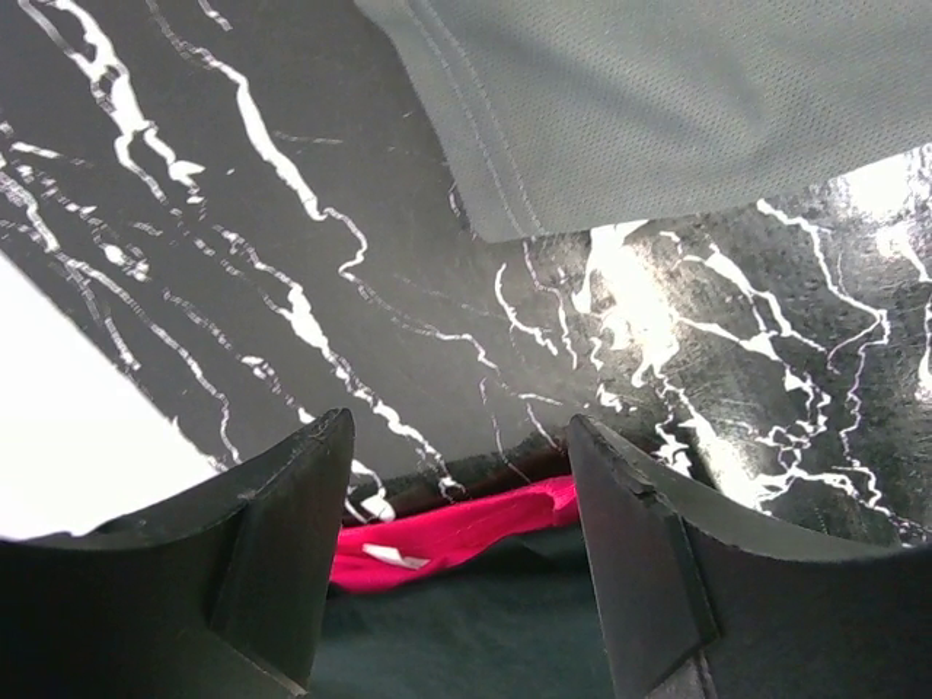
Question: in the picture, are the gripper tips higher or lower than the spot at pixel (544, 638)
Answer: The gripper tips are higher in the picture.

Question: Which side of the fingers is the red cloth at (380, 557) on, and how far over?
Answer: 0.042 m to the left to line up with the red cloth at (380, 557).

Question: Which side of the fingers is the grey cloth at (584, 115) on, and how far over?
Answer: 0.036 m to the right to line up with the grey cloth at (584, 115).

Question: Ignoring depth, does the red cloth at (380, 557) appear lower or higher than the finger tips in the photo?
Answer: In the photo, the red cloth at (380, 557) appears lower than the finger tips.

